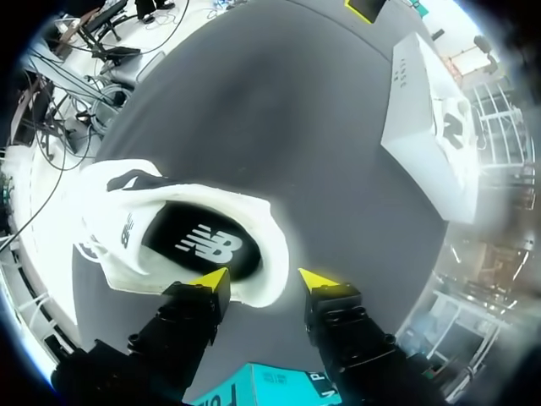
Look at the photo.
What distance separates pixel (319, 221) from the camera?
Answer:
I'd say 21.7 centimeters.
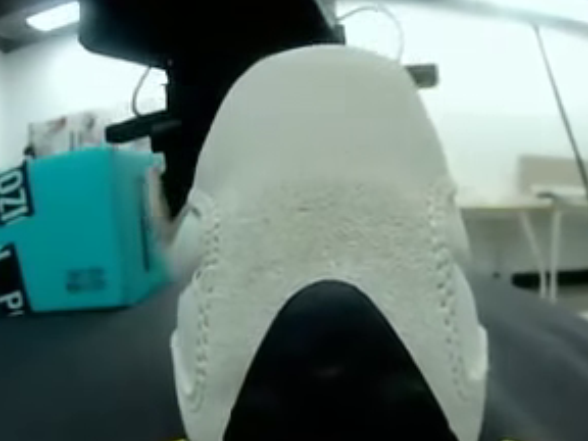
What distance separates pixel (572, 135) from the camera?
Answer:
I'd say 296.7 centimeters.
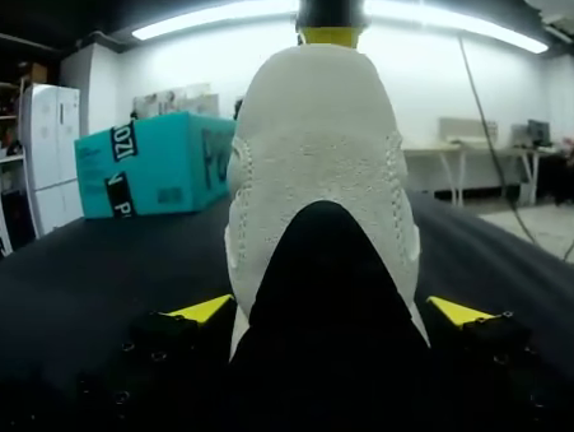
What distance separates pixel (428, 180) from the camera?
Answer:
I'd say 302.9 centimeters.
